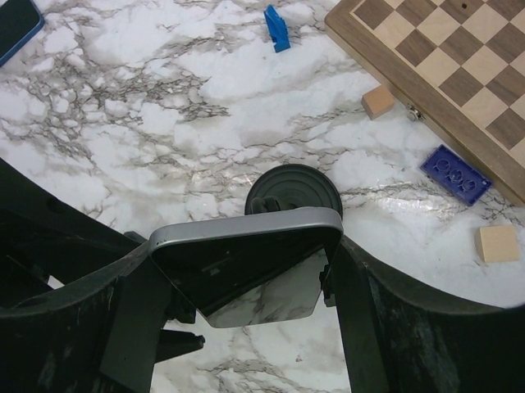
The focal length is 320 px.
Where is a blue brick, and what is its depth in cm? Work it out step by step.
Position in the image: (454, 173)
Edge pixels: (431, 156), (481, 195)
Apparent size = sqrt((481 - 431)**2 + (195 - 156)**2) = 63 px
True size ~ 6.3 cm
Distance = focal length * true size / apparent size = 320 * 6.3 / 63 = 32.0 cm
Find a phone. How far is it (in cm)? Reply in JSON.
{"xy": [246, 262], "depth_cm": 12.6}
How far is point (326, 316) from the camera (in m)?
0.361
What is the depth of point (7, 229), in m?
0.133
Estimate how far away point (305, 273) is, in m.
0.143
